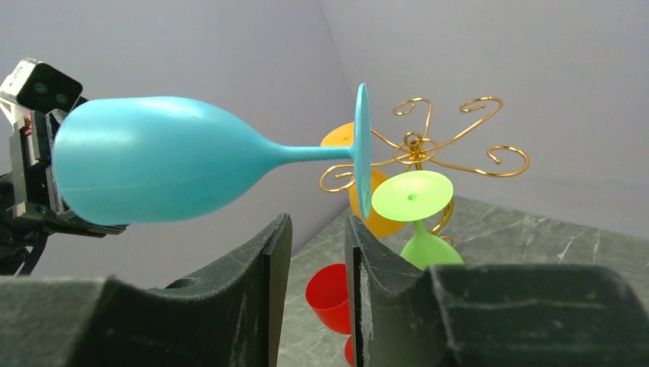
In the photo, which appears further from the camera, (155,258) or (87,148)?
(155,258)

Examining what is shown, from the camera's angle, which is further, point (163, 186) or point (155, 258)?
point (155, 258)

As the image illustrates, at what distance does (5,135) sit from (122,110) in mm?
462

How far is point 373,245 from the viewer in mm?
102

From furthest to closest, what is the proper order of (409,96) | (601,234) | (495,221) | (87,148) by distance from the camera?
(409,96) → (495,221) → (601,234) → (87,148)

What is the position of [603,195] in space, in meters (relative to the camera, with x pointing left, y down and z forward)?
(-0.478, 0.023, 0.575)

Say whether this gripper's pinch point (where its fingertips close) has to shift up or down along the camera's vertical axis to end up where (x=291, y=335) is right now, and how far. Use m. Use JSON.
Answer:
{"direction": "down", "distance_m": 0.279}

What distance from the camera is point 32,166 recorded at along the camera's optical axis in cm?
24.7

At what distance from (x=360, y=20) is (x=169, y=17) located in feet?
1.283

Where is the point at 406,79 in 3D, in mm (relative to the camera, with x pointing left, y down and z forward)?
(-170, -228, 741)

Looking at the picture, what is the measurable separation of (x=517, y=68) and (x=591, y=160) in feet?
0.659

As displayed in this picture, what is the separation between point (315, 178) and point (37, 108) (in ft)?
2.061

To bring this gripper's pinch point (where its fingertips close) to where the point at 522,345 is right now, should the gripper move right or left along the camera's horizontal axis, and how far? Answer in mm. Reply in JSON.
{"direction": "right", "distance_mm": 23}

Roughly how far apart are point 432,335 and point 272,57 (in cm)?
76.6

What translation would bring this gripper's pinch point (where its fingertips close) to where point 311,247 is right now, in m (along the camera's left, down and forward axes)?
(0.041, 0.146, 0.690)

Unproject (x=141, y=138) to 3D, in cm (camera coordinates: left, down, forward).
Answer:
(9.5, -2.2, 16.7)

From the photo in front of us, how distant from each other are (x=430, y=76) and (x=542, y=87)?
0.696 feet

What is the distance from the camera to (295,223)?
2.796 feet

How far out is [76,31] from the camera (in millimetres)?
507

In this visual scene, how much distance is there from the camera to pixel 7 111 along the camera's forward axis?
0.915 ft

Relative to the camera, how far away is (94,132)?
16.8cm

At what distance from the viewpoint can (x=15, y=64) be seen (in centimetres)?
47.0

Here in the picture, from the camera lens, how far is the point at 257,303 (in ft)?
0.264

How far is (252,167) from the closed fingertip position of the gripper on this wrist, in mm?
62

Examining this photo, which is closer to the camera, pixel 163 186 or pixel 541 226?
pixel 163 186

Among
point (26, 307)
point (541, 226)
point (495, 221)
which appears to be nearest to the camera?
point (26, 307)

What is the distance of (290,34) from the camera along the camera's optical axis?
0.750m
